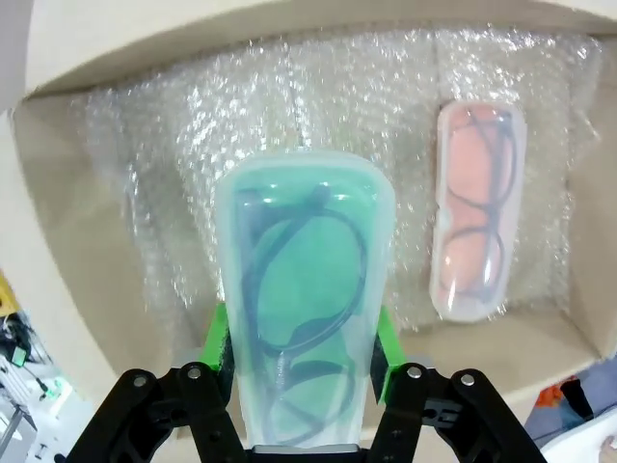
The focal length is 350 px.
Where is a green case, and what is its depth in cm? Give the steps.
Position in the image: (304, 318)
Edges: (225, 303), (381, 297)
Size in pixels = sqrt((381 - 225)^2 + (303 - 297)^2) = 156 px
Physical size: about 5.8 cm
Distance from the camera = focal length * physical size / size in pixels = 350 * 5.8 / 156 = 13.0 cm
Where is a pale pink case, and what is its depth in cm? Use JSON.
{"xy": [476, 207], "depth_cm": 22.2}
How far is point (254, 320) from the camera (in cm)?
12.6
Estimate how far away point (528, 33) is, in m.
0.18
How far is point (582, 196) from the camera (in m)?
0.22
